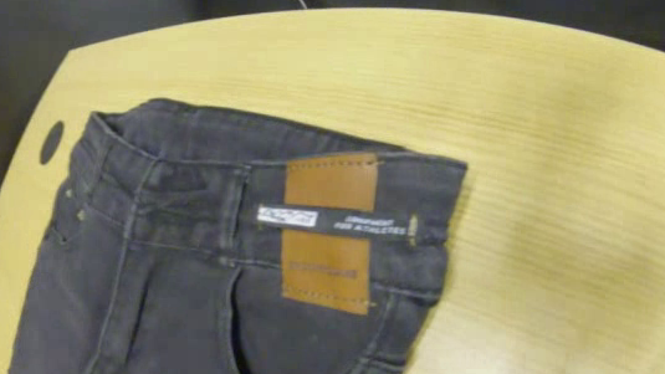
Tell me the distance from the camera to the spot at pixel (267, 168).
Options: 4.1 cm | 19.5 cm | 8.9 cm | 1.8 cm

19.5 cm

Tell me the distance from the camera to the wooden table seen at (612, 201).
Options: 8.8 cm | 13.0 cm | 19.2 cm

13.0 cm

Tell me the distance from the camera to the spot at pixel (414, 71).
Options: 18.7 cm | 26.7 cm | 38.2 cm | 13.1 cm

18.7 cm

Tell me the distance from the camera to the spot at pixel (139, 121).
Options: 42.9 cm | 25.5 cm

25.5 cm

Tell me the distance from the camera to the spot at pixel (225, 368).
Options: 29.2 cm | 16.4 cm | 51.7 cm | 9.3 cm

16.4 cm

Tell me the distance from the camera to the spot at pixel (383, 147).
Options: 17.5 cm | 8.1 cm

17.5 cm

